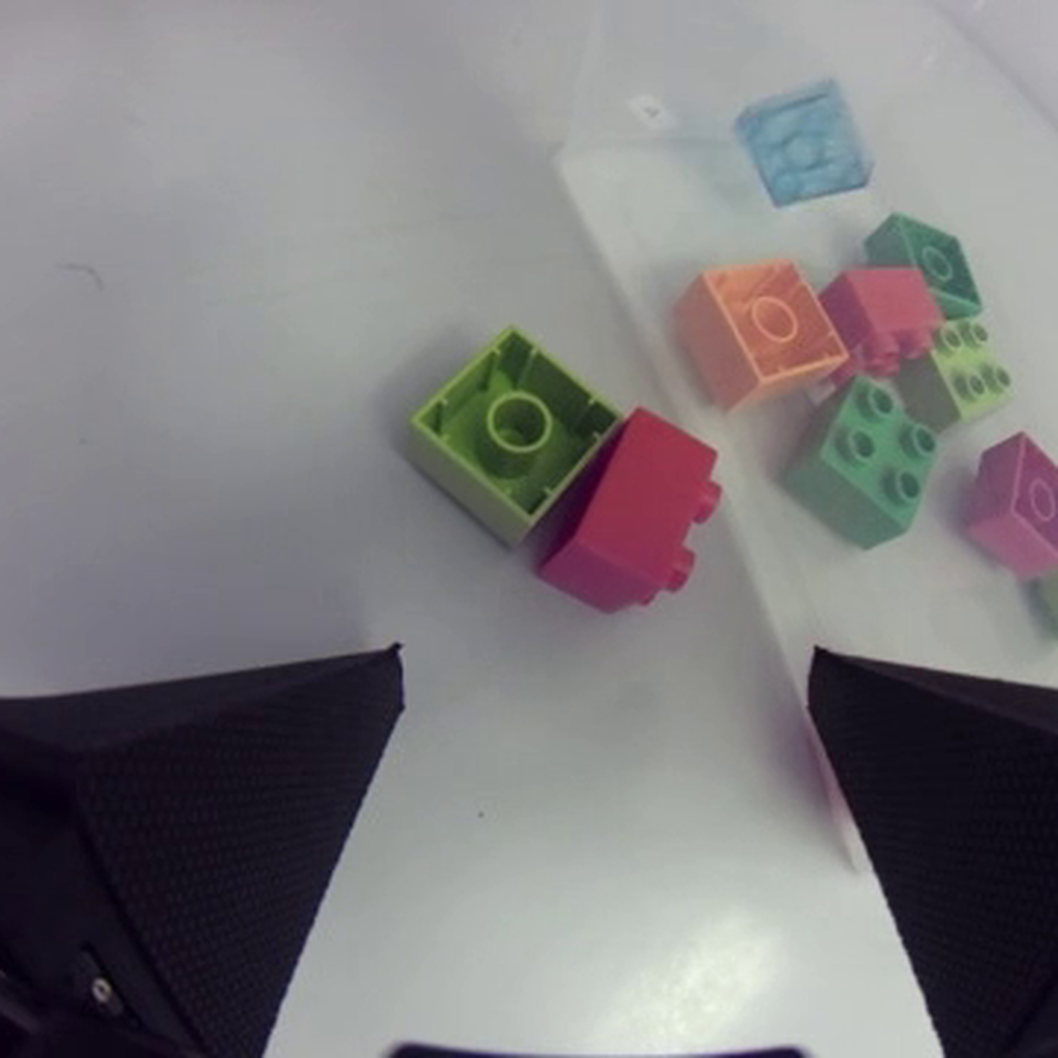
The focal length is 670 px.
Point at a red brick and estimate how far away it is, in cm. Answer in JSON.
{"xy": [627, 506], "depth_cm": 12.3}
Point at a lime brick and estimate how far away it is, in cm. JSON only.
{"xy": [509, 427], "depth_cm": 14.1}
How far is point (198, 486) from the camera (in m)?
0.126
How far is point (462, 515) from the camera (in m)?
0.144
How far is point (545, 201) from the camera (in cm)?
17.9
